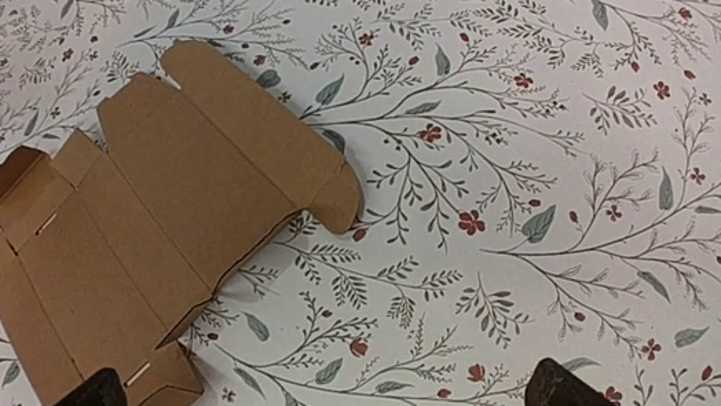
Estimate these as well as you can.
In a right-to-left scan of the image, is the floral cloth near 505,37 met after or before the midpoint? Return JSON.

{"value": "before"}

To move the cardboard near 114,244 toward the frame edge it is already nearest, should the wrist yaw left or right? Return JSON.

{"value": "right"}

